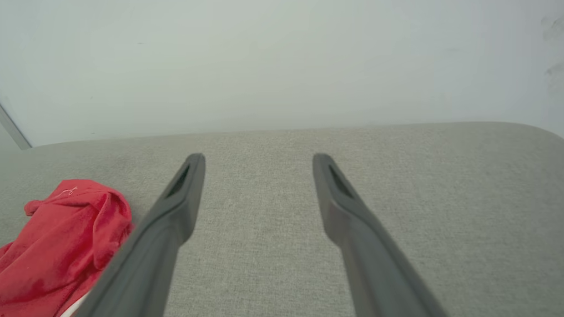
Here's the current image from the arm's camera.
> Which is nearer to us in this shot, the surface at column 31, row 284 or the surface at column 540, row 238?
The surface at column 31, row 284, it seems.
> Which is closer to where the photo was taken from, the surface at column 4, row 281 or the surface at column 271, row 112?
The nearer one is the surface at column 4, row 281.
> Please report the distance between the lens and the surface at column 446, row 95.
59.2 centimetres, roughly.
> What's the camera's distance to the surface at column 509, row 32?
Depth: 51.4 centimetres.
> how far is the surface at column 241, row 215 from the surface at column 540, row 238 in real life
29.9 centimetres
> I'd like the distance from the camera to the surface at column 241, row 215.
About 32.3 centimetres from the camera.
